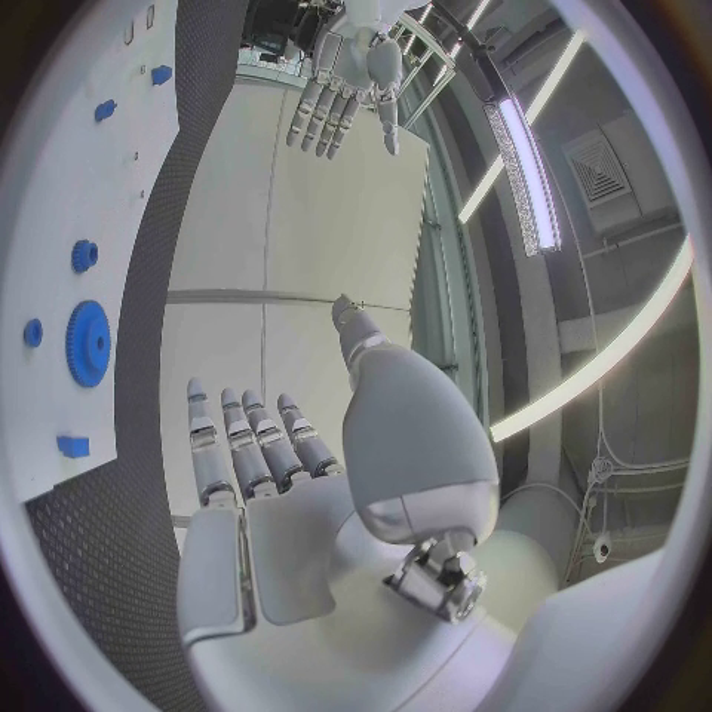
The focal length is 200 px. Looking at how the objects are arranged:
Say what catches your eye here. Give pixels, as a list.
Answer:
- gear (89, 343)

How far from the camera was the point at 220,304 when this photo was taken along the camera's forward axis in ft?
2.103
